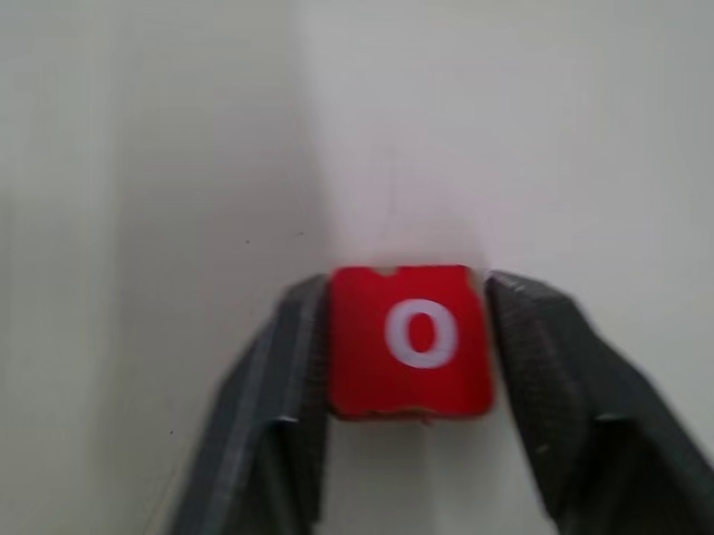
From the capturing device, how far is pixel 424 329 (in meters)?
0.09

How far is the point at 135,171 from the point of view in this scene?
0.11m

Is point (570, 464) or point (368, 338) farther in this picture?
point (368, 338)

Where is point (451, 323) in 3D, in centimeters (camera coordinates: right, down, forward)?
(2.1, 1.2, 9.3)

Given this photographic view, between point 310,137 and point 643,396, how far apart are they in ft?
0.30

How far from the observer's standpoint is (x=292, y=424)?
0.202ft

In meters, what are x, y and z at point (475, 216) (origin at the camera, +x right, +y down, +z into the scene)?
(0.031, -0.013, 0.110)

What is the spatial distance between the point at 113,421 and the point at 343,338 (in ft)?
0.17

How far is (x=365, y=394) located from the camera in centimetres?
8.8

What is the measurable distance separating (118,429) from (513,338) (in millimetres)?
85

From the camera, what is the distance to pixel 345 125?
0.385 feet

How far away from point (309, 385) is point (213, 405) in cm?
1.5

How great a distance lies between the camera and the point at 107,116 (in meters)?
0.12

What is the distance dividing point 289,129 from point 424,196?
4.0 centimetres

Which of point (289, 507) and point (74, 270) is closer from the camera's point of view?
point (289, 507)

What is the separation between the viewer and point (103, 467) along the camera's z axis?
0.09 m

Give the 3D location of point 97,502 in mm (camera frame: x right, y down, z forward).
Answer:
(-52, 48, 89)

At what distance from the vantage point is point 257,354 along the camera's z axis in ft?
0.23

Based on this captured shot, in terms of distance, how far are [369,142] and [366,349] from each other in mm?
56

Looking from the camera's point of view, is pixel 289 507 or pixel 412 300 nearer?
pixel 289 507

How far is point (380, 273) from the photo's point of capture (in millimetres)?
98
